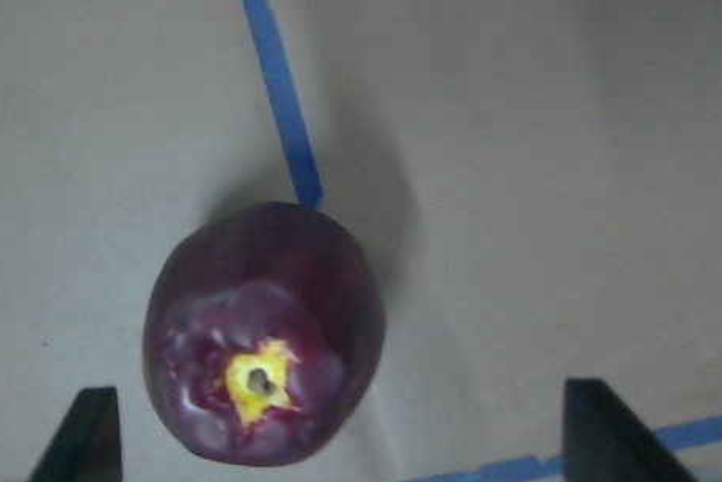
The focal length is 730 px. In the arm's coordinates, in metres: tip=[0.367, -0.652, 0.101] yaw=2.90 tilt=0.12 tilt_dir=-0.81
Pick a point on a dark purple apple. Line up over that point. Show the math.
Dark purple apple: pixel (264, 335)
Where the gripper would land: (341, 330)
Offset right in the picture ≈ -0.022 m
Offset up in the picture ≈ 0.000 m
Picture right, in the arm's axes = (cos(yaw), sin(yaw)) = (cos(2.90), sin(2.90)) = (-0.971, 0.239)
Picture up, in the arm's axes = (-sin(yaw), cos(yaw)) = (-0.239, -0.971)
Move = offset right × picture right + offset up × picture up = -0.022 × (-0.971, 0.239) + 0.000 × (-0.239, -0.971) = (0.021, -0.005) m
New position = tip + move = (0.367, -0.652) + (0.021, -0.005) = (0.388, -0.657) m
Length of the move = √(0.021² + (-0.005)²) = 0.022 m
Lined up already (within 0.02 m)? 0.022 ≥ 0.02, so no
